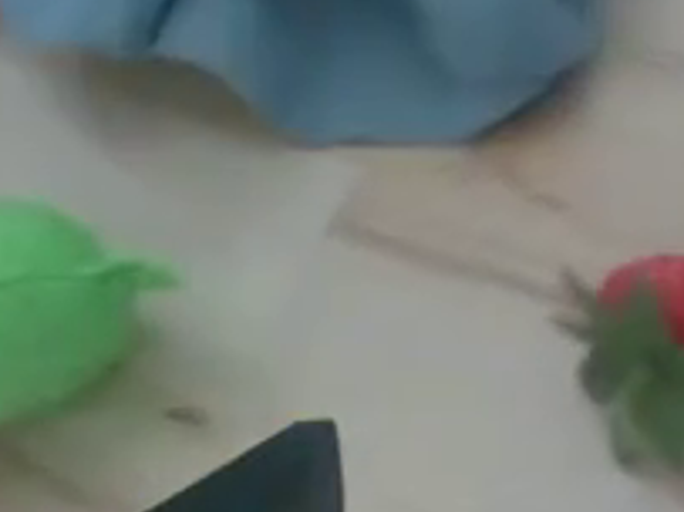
| the spot at (426, 446) depth estimate (millimeters) | 221 |
| line length the spot at (426, 446) to the spot at (335, 193) (millimeters) | 75 |
| the spot at (48, 62) depth value (millimeters) | 346 |
| the spot at (655, 42) depth (from camera) (millimeters) | 262 |
| estimated depth of the spot at (611, 496) (millimeters) | 199 |
| measured depth of the spot at (284, 89) (millimeters) | 284 |
| est. distance the spot at (611, 496) to the spot at (284, 89) (millimeters) | 137 |
